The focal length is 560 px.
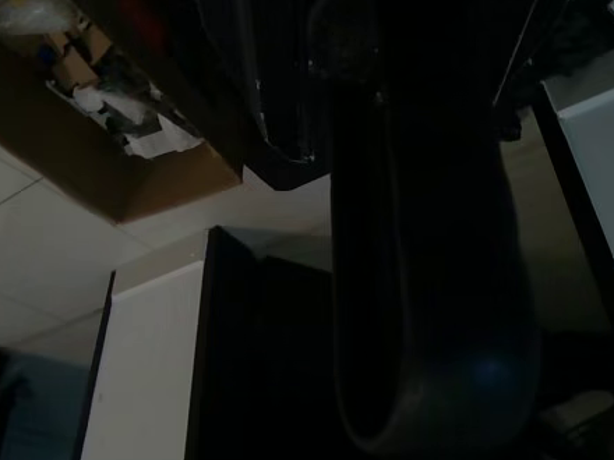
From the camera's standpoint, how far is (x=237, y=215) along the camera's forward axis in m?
1.052

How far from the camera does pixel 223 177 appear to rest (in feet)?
2.532

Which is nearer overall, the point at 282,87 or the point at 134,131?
the point at 282,87

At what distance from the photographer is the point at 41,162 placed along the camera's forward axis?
72.2 cm

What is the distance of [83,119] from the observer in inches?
31.37

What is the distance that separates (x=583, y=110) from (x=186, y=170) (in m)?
0.572

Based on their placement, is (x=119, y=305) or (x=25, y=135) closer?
(x=25, y=135)

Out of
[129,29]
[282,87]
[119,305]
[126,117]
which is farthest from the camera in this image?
[119,305]

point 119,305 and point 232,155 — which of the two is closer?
point 232,155

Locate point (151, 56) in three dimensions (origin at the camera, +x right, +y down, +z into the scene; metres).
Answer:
(-0.169, -0.190, 0.601)

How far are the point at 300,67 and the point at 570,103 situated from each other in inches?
31.59

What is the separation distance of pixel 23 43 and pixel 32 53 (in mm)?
18

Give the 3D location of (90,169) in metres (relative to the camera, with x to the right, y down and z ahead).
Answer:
(-0.309, -0.087, 0.792)

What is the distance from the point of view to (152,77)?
1.950 ft

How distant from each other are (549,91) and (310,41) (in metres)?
0.826

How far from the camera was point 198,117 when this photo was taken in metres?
0.676

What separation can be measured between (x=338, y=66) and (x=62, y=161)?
0.770m

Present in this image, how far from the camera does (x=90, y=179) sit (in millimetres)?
789

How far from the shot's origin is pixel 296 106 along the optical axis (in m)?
0.073

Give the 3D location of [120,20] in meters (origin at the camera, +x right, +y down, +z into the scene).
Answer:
(-0.189, -0.215, 0.561)

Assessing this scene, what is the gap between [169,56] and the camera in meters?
0.637

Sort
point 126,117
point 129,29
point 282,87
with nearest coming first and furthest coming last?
point 282,87 → point 129,29 → point 126,117

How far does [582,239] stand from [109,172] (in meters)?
0.664
